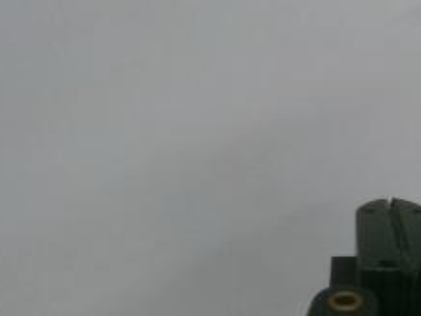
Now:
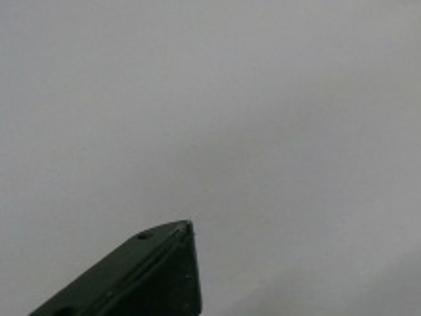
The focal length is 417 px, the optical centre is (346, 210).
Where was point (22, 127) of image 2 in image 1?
[130, 206]
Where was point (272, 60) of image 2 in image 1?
[360, 145]
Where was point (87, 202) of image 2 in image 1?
[192, 287]
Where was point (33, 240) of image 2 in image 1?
out of view
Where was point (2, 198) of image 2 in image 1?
[115, 279]
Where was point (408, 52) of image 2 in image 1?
out of view
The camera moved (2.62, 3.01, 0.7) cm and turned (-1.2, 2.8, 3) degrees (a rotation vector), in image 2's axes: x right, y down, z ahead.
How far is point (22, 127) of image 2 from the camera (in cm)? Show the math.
In image 1: (130, 206)
Lens distortion: too large to triangulate
Estimated depth ≈ 15.1 cm
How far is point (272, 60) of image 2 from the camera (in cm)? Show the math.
In image 1: (360, 145)
Lens distortion: small
Without the rotation = (360, 145) rotated by (1.2, -2.8, -3) degrees = (336, 136)
Parallax in y = 136 - 60 = 76 px
Pixels from centre = 136 - 210 = -74 px
Depth = (focal length · move down - pixels from centre · move ahead) / parallax = (417 · 3.01 - (-74) · 0.7) / 76 = (1255.17 - (-51.8)) / 76 = 1306.97 / 76 = 17.2 cm
